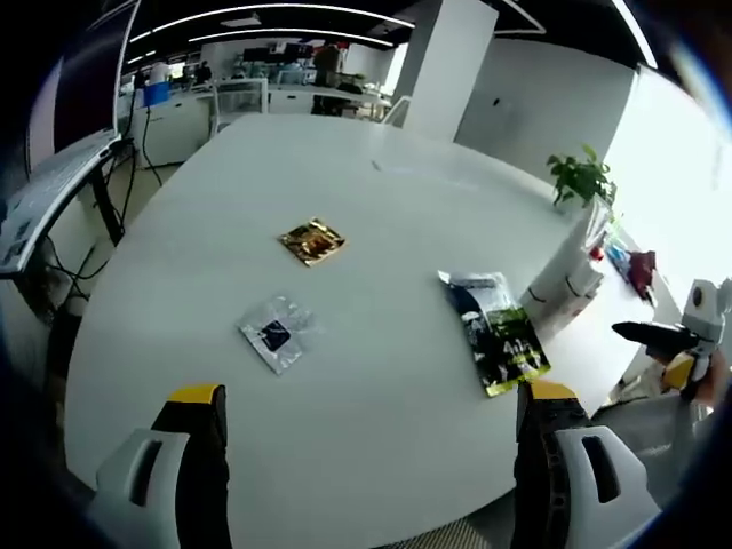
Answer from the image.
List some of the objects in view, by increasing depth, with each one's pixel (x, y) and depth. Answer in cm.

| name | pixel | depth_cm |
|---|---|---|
| clear plastic packet | [277, 328] | 19.9 |
| clear plastic packet | [507, 350] | 23.1 |
| gold foil packet | [313, 241] | 28.6 |
| white chair | [232, 100] | 125.4 |
| white chair | [397, 120] | 242.7 |

